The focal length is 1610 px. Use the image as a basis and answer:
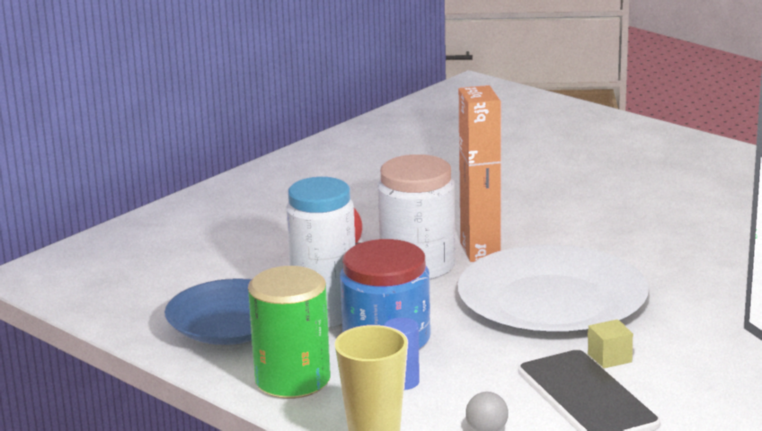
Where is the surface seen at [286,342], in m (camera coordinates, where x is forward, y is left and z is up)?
(1.518, 0.089, -0.120)

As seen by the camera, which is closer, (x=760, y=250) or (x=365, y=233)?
(x=760, y=250)

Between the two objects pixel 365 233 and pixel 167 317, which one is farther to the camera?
pixel 365 233

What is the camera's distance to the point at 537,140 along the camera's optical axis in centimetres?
213.0

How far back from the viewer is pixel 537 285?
5.705ft

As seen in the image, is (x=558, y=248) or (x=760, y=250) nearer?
(x=760, y=250)

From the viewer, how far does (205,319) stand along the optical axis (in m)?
1.693

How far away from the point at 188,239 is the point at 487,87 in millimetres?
398

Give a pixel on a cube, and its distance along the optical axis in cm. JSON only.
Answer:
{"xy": [610, 343], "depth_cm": 157.2}

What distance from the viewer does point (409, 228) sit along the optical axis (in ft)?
5.691

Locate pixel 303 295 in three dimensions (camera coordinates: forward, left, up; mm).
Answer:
(1506, 73, -75)

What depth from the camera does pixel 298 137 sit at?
7.328ft

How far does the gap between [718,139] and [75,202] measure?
83.1 cm

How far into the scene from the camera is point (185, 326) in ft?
5.480

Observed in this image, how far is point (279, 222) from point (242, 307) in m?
0.228

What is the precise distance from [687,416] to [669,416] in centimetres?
1.7

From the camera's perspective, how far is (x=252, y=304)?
1522mm

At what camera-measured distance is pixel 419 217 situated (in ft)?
5.670

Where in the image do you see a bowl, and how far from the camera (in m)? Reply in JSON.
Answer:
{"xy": [213, 312], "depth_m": 1.706}
